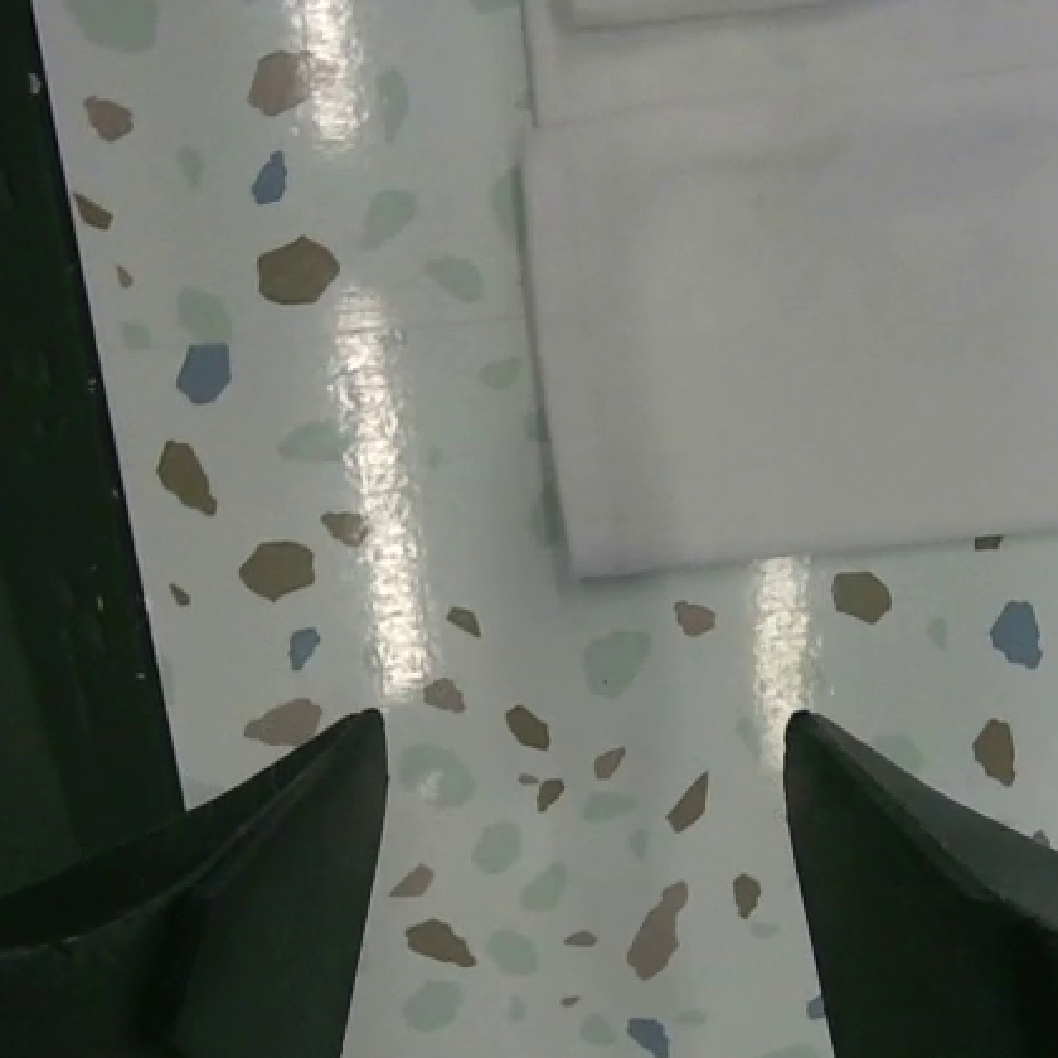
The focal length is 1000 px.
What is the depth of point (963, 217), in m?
0.226
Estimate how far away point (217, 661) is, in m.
0.251
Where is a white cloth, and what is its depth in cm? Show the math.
Pixel: (1016, 301)
Endpoints: (945, 84), (992, 530)
Span in pixels = √((992 - 945)² + (530 - 84)²) = 448 px
Real span ≈ 10.2 cm
Depth = focal length · real span / span in pixels = 1000 · 10.2 / 448 = 22.8 cm
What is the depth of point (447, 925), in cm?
27.1
